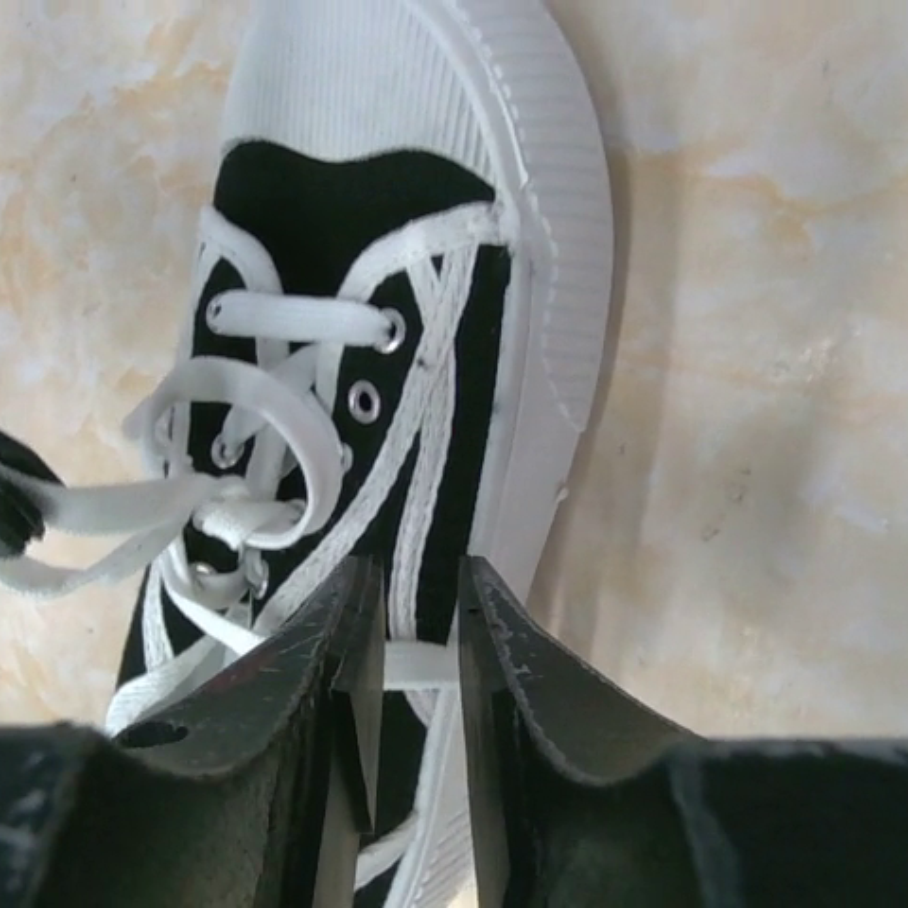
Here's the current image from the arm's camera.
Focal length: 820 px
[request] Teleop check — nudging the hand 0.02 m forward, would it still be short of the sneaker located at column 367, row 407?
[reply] Yes.
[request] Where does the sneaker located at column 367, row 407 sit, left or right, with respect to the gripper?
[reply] left
